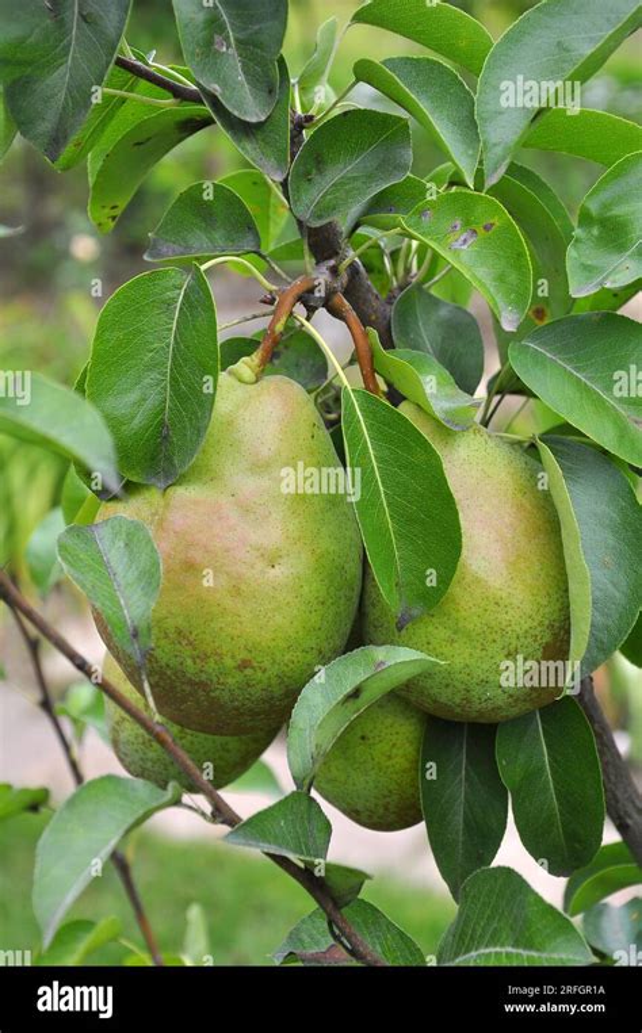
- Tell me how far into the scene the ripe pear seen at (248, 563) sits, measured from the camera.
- I'd say 510 millimeters.
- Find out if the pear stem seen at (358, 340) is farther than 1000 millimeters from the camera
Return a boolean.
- false
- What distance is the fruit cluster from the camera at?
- Approximately 519 millimeters.
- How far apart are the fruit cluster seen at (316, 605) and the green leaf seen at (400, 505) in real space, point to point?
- Around 37 millimeters.
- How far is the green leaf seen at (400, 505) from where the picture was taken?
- It's 512 millimeters away.
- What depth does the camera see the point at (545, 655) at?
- Roughly 531 millimeters.
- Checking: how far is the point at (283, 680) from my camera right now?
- Roughly 520 millimeters from the viewpoint.
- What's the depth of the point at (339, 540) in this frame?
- Depth: 529 millimeters.
